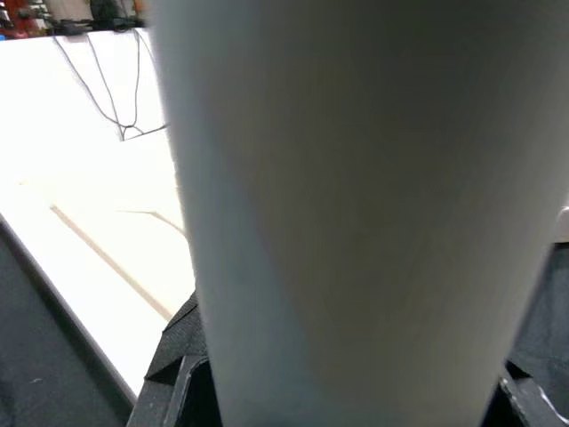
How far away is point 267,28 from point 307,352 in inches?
1.81

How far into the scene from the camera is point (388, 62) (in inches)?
1.59

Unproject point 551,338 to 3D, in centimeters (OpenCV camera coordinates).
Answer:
(17.0, 8.5, 23.3)

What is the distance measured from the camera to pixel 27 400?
221 mm

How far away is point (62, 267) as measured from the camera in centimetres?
31.2

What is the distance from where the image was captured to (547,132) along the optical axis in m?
0.045

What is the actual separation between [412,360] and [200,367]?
0.036m

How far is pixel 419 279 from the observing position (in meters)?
0.050

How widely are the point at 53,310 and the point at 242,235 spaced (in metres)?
0.298

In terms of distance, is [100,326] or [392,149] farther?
[100,326]

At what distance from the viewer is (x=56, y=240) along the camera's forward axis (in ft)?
1.136

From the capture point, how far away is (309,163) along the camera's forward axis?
4.5 cm

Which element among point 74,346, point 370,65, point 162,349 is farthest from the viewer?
point 74,346

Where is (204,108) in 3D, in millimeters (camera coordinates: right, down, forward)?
(-10, -12, 46)

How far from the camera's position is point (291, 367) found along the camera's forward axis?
0.193 feet

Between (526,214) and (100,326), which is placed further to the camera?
(100,326)

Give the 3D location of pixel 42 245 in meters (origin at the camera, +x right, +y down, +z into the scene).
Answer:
(-0.226, 0.037, 0.341)

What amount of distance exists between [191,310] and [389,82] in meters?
0.059

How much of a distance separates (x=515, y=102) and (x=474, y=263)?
2.2cm

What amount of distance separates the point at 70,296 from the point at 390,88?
1.019 feet

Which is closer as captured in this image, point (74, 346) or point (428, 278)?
point (428, 278)

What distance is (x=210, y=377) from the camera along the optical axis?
0.222 ft

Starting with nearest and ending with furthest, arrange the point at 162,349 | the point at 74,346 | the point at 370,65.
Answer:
the point at 370,65 < the point at 162,349 < the point at 74,346
